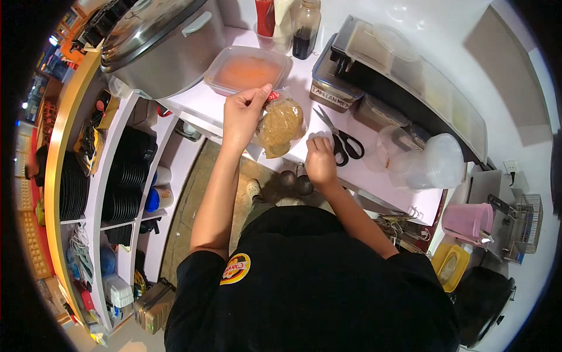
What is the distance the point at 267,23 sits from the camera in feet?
1.126

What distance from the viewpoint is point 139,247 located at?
1037mm

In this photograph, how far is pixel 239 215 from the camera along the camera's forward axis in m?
1.260

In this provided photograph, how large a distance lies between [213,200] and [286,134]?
16.9cm

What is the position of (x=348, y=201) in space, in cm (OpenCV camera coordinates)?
(12.5, 6.0, 36.0)

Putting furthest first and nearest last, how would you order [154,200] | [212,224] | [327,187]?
[154,200], [327,187], [212,224]

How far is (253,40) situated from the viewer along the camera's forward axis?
49.9 cm

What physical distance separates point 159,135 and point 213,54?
65.7cm

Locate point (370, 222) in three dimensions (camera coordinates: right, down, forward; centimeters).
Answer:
(16.7, 10.1, 33.0)

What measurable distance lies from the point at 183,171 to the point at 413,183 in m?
1.328

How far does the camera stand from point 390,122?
35.4 cm

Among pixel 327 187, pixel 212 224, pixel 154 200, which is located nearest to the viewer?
pixel 212 224

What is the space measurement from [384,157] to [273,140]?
328 mm

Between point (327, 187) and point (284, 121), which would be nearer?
point (284, 121)

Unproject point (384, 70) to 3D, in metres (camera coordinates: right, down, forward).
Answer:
(0.176, -0.186, 0.255)

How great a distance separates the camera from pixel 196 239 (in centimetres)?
29.6

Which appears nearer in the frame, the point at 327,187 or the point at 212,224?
the point at 212,224

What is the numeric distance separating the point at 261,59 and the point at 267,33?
0.086m

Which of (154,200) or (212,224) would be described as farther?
(154,200)

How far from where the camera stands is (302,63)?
472 mm

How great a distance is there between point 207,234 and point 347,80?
1.376 ft

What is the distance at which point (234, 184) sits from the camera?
1.010 ft

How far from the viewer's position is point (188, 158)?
113.0 cm
